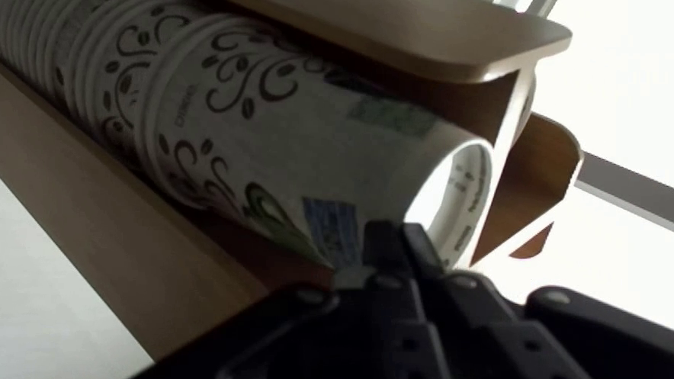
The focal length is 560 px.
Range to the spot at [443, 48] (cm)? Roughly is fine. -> Estimated at 19 centimeters.
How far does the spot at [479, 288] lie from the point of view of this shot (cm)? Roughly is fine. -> It's roughly 13 centimeters from the lens.
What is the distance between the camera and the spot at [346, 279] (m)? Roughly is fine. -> It's roughly 0.14 meters from the lens.
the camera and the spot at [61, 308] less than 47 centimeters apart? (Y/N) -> N
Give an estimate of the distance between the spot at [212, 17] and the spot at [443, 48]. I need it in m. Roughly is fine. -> Around 0.10 meters.
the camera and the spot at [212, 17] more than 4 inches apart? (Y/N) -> Y
